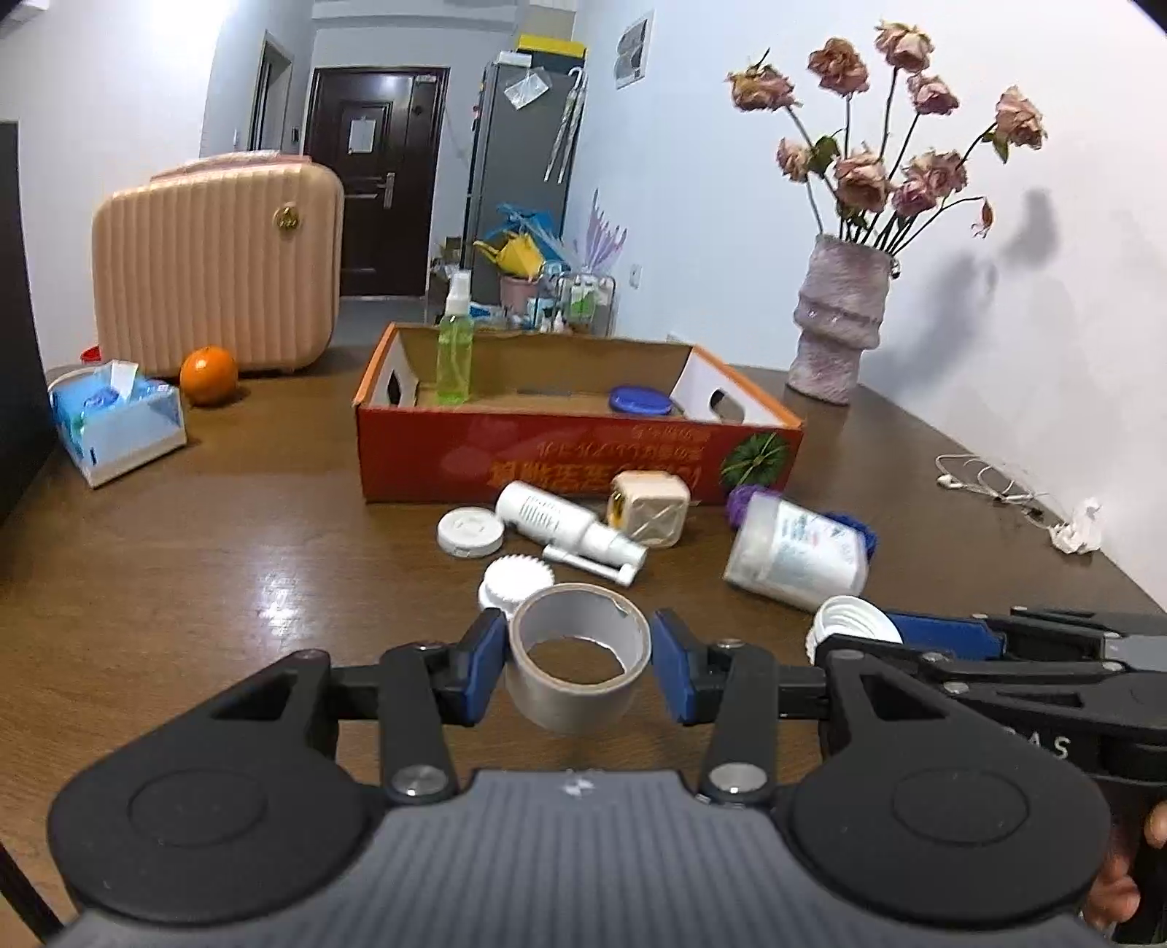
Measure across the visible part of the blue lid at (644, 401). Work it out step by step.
Physical span ~ 6.9 cm
Edges: (608, 397), (674, 405)
Span in the image = sqrt((674 - 608)**2 + (405 - 397)**2) = 66 px
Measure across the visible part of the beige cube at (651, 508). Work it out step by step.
Physical span ~ 5.1 cm
Edges: (608, 498), (686, 517)
Span in the image = sqrt((686 - 608)**2 + (517 - 498)**2) = 80 px
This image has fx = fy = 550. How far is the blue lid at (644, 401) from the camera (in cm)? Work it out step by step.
Depth = focal length * physical span / span in the image = 550 * 6.9 / 66 = 57.5 cm
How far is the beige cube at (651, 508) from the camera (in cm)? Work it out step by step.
Depth = focal length * physical span / span in the image = 550 * 5.1 / 80 = 35.1 cm
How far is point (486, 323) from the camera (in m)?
2.808
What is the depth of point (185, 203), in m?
0.395
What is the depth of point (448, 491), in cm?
35.9
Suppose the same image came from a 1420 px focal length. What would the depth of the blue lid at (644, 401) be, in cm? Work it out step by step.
Depth = focal length * physical span / span in the image = 1420 * 6.9 / 66 = 148.5 cm
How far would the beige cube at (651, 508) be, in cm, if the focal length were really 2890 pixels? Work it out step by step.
Depth = focal length * physical span / span in the image = 2890 * 5.1 / 80 = 184.2 cm
